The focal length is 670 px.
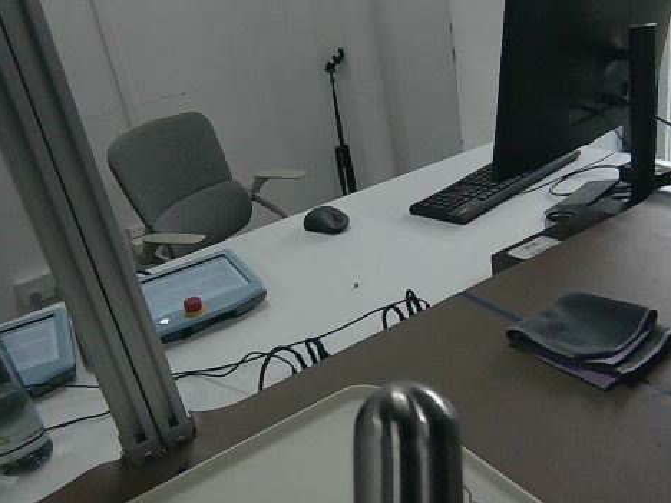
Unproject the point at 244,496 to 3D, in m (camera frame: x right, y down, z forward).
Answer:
(-0.074, 0.199, 0.536)

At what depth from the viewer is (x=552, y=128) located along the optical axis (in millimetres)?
1008

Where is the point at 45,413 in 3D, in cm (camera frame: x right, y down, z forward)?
(-35.9, 20.1, 83.2)

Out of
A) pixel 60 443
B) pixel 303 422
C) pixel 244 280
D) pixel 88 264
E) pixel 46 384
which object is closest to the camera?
pixel 88 264

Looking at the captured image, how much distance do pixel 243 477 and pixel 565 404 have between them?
0.908 ft

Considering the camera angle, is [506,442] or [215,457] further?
[215,457]

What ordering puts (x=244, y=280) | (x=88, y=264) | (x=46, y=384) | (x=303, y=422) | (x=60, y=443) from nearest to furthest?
1. (x=88, y=264)
2. (x=303, y=422)
3. (x=60, y=443)
4. (x=46, y=384)
5. (x=244, y=280)

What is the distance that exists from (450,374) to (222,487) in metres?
0.227

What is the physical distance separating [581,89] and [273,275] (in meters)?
0.550

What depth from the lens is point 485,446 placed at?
1.720 feet

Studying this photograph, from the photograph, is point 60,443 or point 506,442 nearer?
point 506,442

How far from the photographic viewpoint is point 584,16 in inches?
37.83

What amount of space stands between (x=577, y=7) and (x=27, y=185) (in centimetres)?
77.0

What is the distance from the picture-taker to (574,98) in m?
1.013

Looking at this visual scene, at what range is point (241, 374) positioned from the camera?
2.688 feet

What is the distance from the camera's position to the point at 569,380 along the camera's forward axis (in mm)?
571

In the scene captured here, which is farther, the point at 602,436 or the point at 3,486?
the point at 3,486

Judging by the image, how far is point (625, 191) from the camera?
106.5 centimetres

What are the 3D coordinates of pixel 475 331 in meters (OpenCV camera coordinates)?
(0.142, 0.082, 0.670)

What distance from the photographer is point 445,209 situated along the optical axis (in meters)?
1.089

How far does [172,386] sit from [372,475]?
51.6 centimetres

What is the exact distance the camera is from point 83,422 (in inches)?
31.13

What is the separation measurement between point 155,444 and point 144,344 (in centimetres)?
10.0
